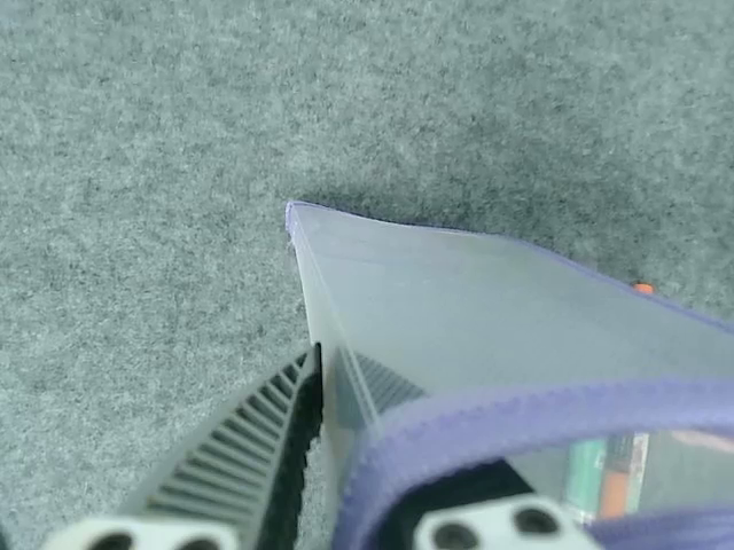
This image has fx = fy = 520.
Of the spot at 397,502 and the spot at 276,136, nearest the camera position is the spot at 397,502.
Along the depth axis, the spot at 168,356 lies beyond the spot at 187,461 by 19 centimetres.
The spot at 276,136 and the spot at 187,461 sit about 23 centimetres from each other.
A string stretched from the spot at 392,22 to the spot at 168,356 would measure 22 centimetres.
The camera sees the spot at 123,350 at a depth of 27 centimetres.
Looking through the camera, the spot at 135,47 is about 28 centimetres away.
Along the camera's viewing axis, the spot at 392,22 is 30 centimetres out.
